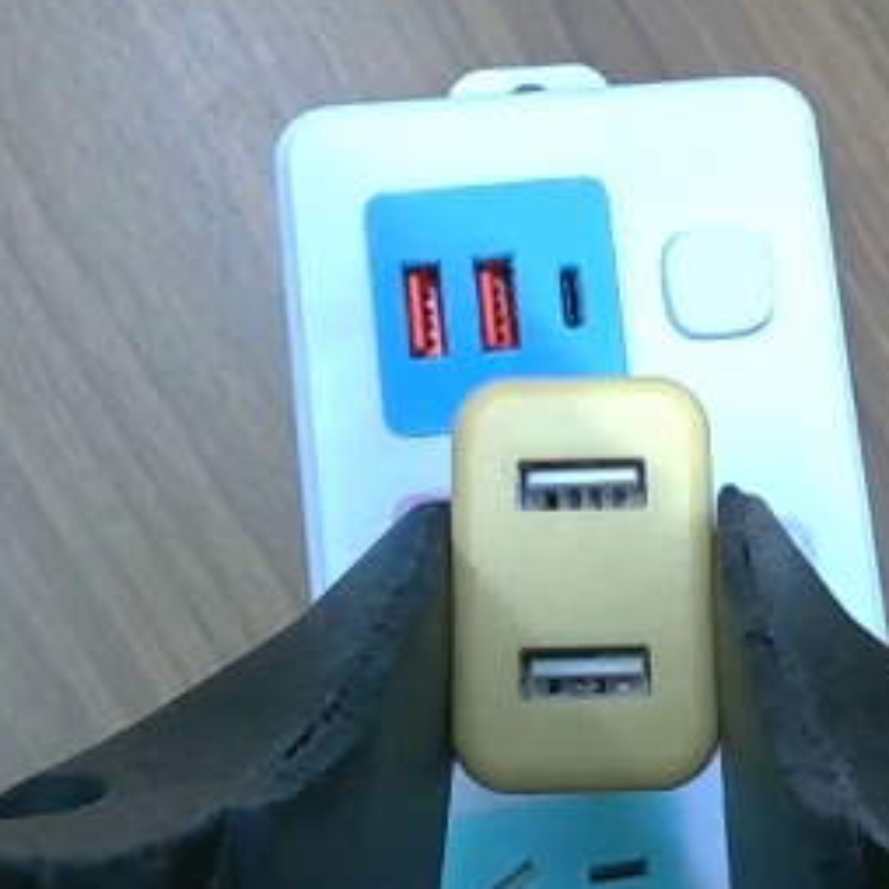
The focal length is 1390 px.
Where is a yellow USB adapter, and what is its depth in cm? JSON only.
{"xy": [582, 474], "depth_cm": 13.7}
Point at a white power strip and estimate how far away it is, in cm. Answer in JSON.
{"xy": [708, 166], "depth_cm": 20.0}
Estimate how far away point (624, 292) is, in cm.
19.5
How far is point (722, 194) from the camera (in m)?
0.199
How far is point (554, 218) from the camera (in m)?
0.194
